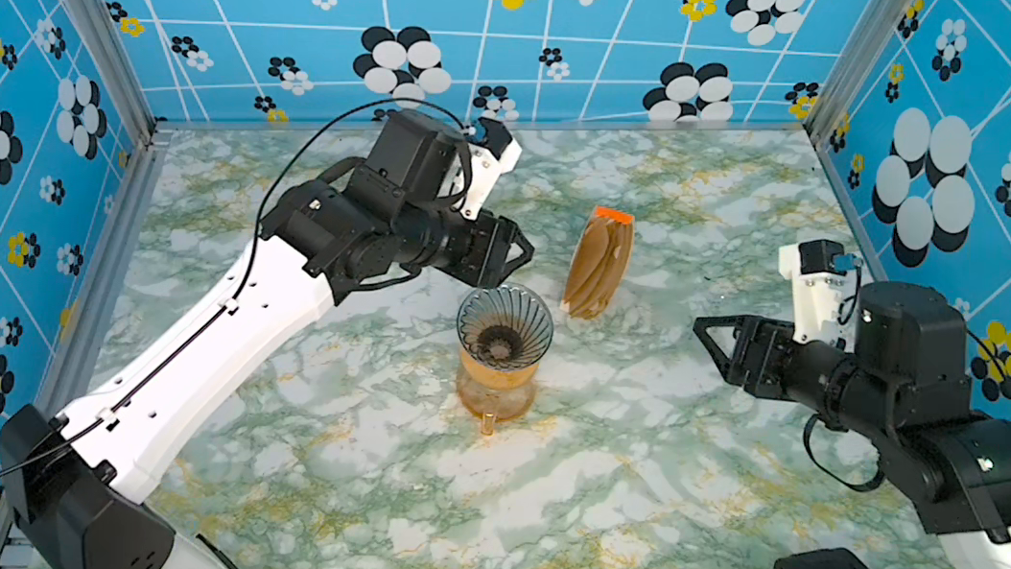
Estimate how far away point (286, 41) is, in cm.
114.7
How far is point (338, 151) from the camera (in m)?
1.193
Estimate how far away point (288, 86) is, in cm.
121.0
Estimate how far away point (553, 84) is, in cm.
121.5
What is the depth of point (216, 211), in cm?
111.9
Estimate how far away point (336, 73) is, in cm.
119.2
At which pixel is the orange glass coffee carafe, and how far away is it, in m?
(504, 405), 0.916 m
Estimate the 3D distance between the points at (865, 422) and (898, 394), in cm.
5.3
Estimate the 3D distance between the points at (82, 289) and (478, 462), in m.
0.657
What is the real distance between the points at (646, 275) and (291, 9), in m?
0.675
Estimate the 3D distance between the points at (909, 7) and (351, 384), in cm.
96.7
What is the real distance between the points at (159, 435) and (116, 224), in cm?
81.8
